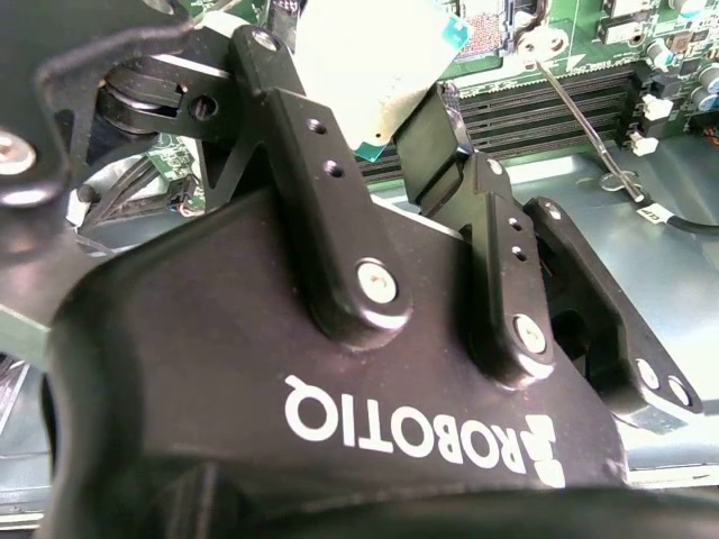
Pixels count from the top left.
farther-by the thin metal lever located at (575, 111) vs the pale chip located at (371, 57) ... 3.8 centimeters.
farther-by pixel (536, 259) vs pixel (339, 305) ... 3.8 centimeters.
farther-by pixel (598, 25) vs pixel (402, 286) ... 9.7 centimeters.
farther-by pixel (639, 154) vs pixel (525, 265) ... 10.1 centimeters.
